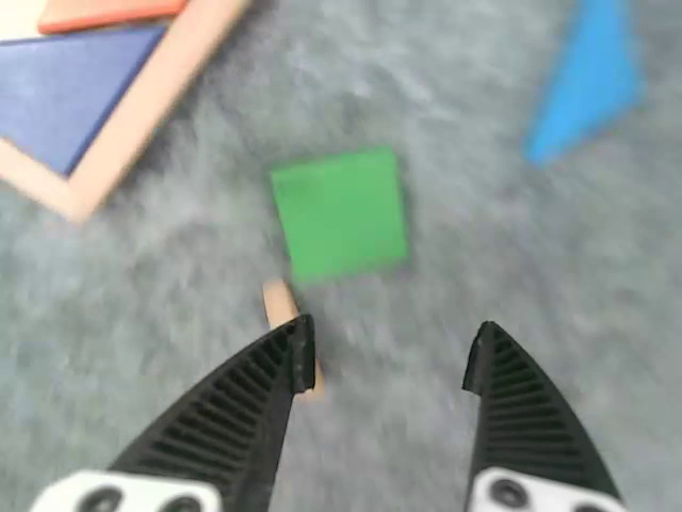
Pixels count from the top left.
**what depth is the point at (317, 461) at
Use inches. Leave out the unit.**
7.2

**Need to know the nearer one: the point at (289, 457) or the point at (15, 69).**
point at (15, 69)

**Depth of the point at (464, 357) from the viewer? Use inches. Leave out the unit.**
6.8

**How far from the camera would you say the point at (643, 466) is? Use inches. Leave out the unit.**
7.8

**What is the true 3D distance from the point at (15, 69) to the point at (38, 186)? Use inches. Leave out the unit.**
1.2

**How far is the point at (38, 186) from me, looking through this camera? Use inches. Leave out the unit.**
5.1

**Depth to the point at (162, 18), please. Use inches. Leave out the unit.**
4.6

